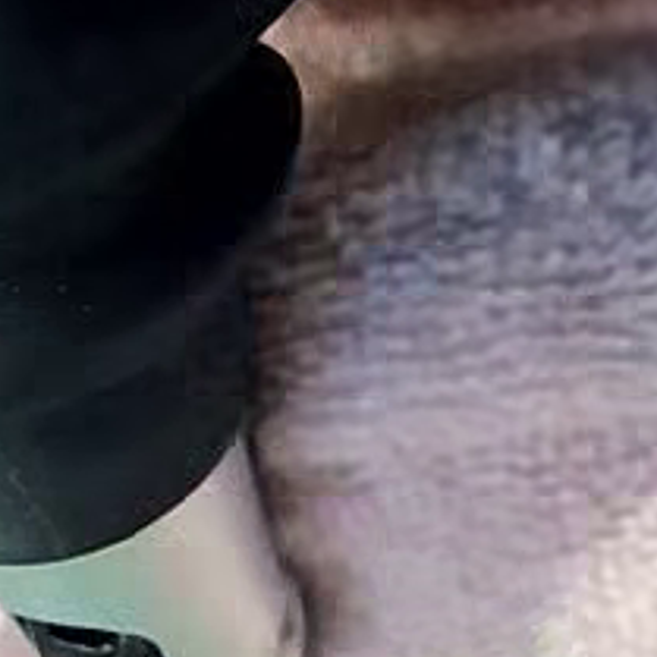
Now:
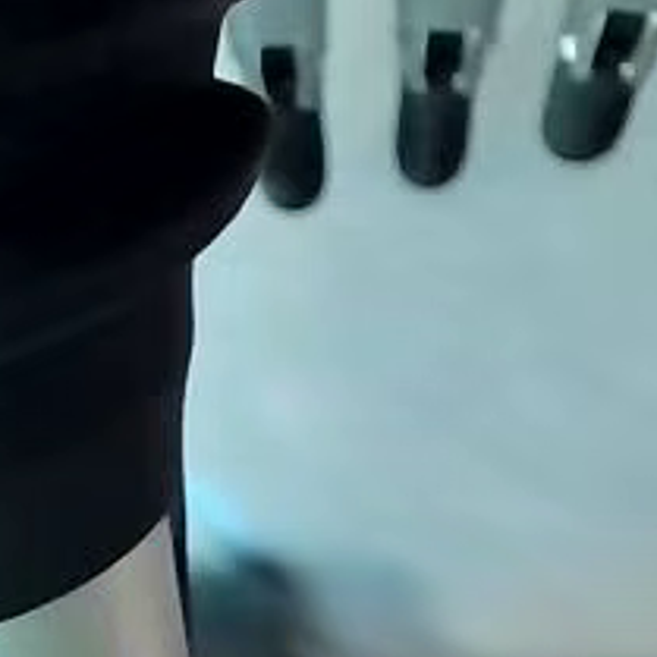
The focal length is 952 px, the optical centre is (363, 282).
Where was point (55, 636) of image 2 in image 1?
on the gripper
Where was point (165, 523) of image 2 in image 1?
on the gripper
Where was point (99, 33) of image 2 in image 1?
on the gripper
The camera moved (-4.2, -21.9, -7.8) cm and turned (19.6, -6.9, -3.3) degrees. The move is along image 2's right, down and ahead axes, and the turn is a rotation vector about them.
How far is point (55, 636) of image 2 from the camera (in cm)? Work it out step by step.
Match in image 1: it moves with the camera, so can't triangulate
Depth ≈ 7.1 cm
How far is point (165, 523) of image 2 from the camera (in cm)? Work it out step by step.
Match in image 1: it moves with the camera, so can't triangulate
Depth ≈ 7.6 cm
